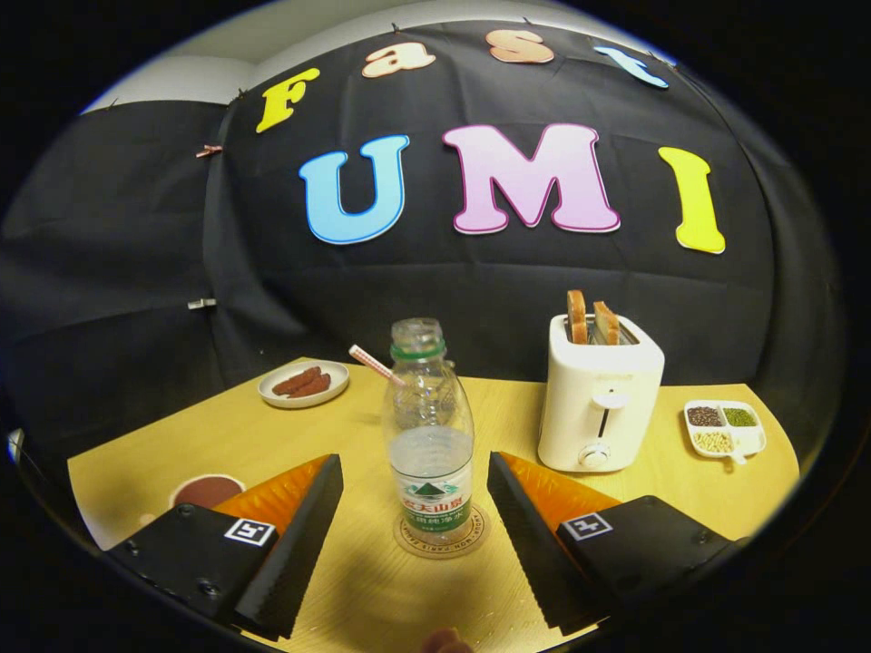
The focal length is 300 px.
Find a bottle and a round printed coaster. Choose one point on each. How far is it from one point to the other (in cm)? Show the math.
Bottle: at (429, 432), depth ≈ 15.3 cm
Round printed coaster: at (437, 551), depth ≈ 18.5 cm
Gap across the image ≈ 14.7 cm
Depth gap = 18.5 − 15.3 = 3.2 cm
Total distance = √(gap across the image² + depth gap²) = √(14.7² + 3.2²) = 15.0 cm
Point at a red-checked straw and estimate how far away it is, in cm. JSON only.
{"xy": [357, 352], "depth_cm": 35.9}
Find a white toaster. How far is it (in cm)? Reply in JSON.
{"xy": [602, 375], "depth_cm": 22.1}
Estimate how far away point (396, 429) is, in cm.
15.8
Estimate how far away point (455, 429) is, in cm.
15.7
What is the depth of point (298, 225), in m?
0.74
